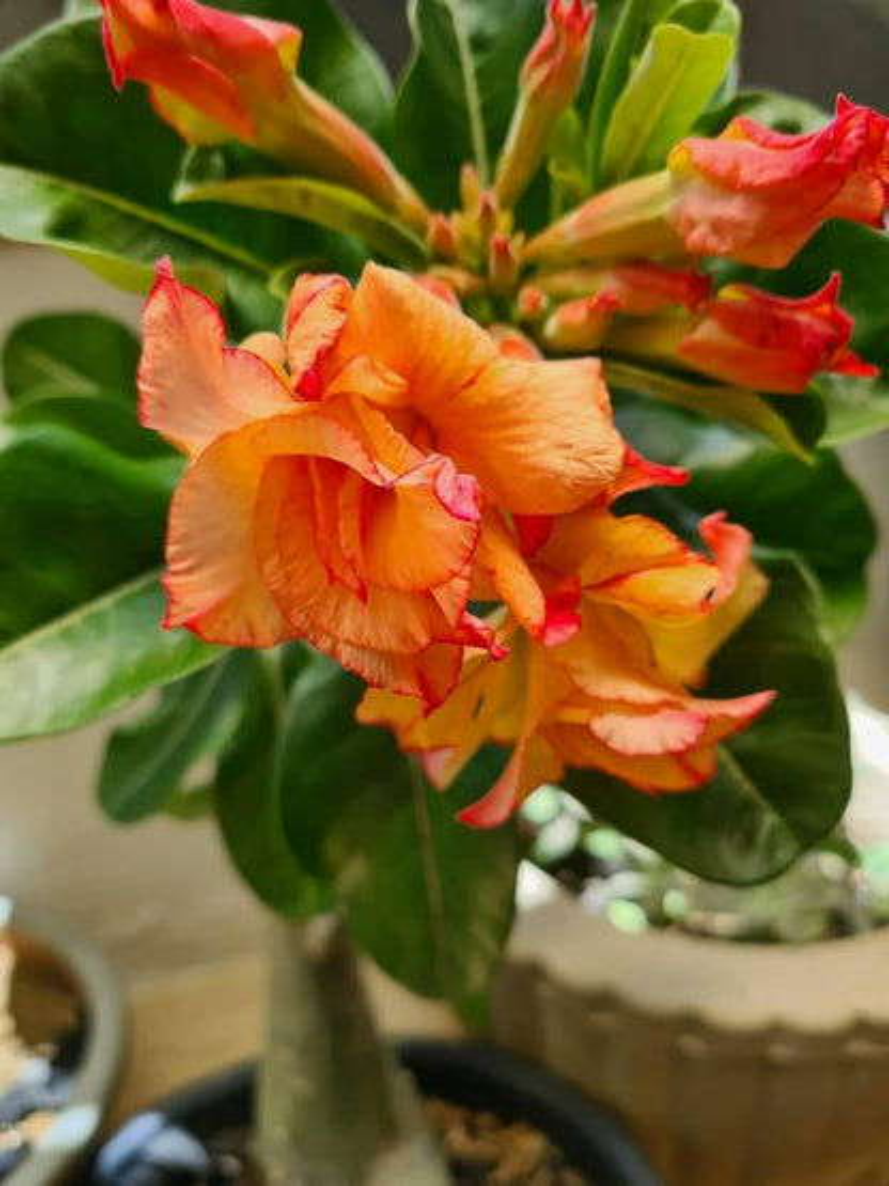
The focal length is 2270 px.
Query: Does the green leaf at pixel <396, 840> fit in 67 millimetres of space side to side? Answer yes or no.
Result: yes
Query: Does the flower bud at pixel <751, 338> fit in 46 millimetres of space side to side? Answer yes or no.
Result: yes
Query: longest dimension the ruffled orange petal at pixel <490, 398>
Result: 51 millimetres
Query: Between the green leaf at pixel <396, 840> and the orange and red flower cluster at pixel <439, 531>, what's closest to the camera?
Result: the orange and red flower cluster
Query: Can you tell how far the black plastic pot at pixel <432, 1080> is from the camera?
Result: 674 millimetres
